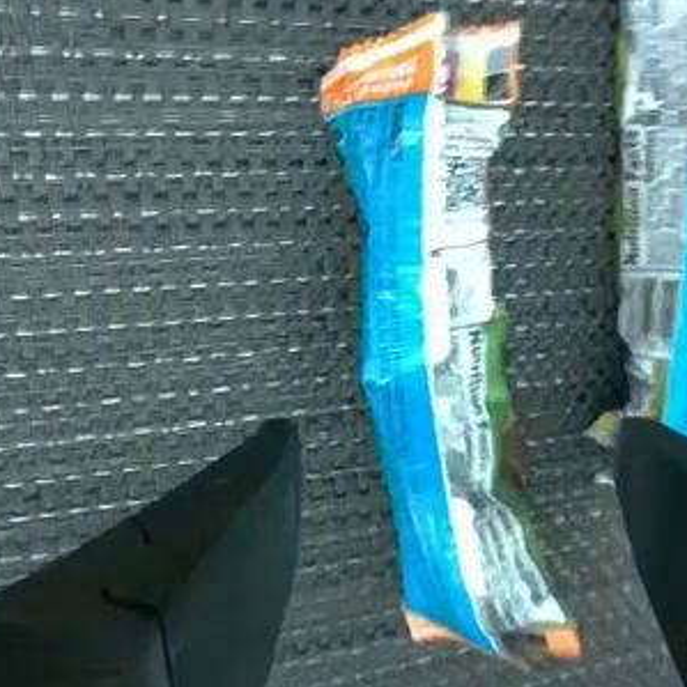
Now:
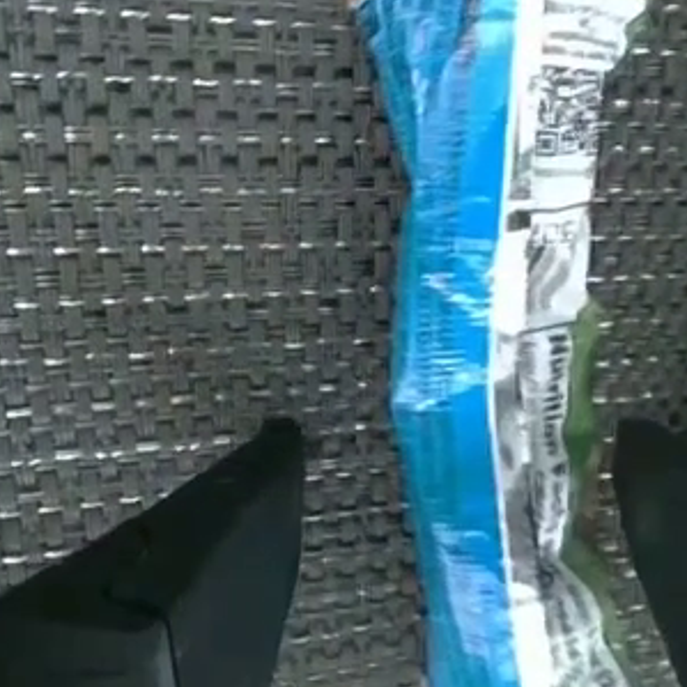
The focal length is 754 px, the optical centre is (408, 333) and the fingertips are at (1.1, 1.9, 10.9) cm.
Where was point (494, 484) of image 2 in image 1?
[436, 437]
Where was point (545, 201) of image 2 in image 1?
[455, 241]
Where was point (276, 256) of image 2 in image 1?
[282, 287]
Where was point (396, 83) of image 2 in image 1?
[355, 169]
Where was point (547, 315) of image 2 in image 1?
[466, 318]
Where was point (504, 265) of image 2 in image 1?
[430, 283]
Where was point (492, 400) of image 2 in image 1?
[432, 377]
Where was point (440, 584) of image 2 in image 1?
[407, 521]
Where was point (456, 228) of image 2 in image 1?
[397, 261]
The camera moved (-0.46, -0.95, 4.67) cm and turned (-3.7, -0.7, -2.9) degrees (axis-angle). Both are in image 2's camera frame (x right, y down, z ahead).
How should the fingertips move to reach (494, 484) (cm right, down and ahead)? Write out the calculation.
Match in image 1: (436, 437)
Lens distortion: small
With the camera's turn undone = (436, 437) rotated by (3.7, 0.7, 2.9) degrees = (441, 389)
Disparity in y = 389 - 484 = -95 px
Pixels from centre = 389 - 333 = 56 px
Depth = (focal length * move down - pixels from centre * move ahead) / disparity = (754 * (-0.95) - 56 * 4.67) / (-95) = (-716.3 - 261.52) / (-95) = -977.82 / (-95) = 10.3 cm
Right of the camera = (x - centre x) * depth / focal length = (494 - 408) * 10.3 / 754 = 1.2 cm
Down from the camera = (y - centre y) * depth / focal length = (484 - 333) * 10.3 / 754 = 2.1 cm
From the fingertips = (right, down, depth) - fingertips = (1.2, 2.1, 10.3) - (1.1, 1.9, 10.9) = (0.1, 0.2, -0.6) cm
Would the fingertips close on that exact spot? yes
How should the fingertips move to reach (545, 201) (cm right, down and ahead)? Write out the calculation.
Match in image 1: (455, 241)
Lens distortion: small
With the camera's turn undone = (455, 241) rotated by (3.7, 0.7, 2.9) degrees = (471, 194)
Disparity in x = 471 - 545 = -74 px
Pixels from centre = 471 - 408 = 63 px
Depth = (focal length * move right - pixels from centre * move ahead) / disparity = (754 * (-0.46) - 63 * 4.67) / (-74) = (-346.84 - 294.21) / (-74) = -641.05 / (-74) = 8.7 cm
Right of the camera = (x - centre x) * depth / focal length = (545 - 408) * 8.7 / 754 = 1.6 cm
Down from the camera = (y - centre y) * depth / focal length = (201 - 333) * 8.7 / 754 = -1.5 cm
From the fingertips = (right, down, depth) - fingertips = (1.6, -1.5, 8.7) - (1.1, 1.9, 10.9) = (0.5, -3.4, -2.2) cm
Would the fingertips close on that exact spot? no
